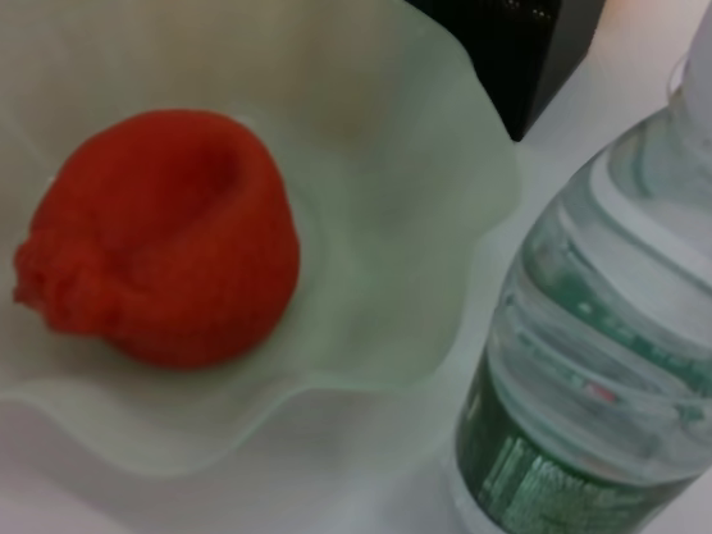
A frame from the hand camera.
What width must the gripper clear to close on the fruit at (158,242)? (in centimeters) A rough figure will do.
Looks like 8 cm.
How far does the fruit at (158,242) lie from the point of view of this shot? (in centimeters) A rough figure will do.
Roughly 24 cm.
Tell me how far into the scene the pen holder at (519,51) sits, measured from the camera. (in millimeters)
It's about 304 mm away.
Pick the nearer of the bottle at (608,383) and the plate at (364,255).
That would be the bottle.
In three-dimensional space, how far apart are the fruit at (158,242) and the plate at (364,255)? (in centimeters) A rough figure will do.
Roughly 9 cm in a straight line.
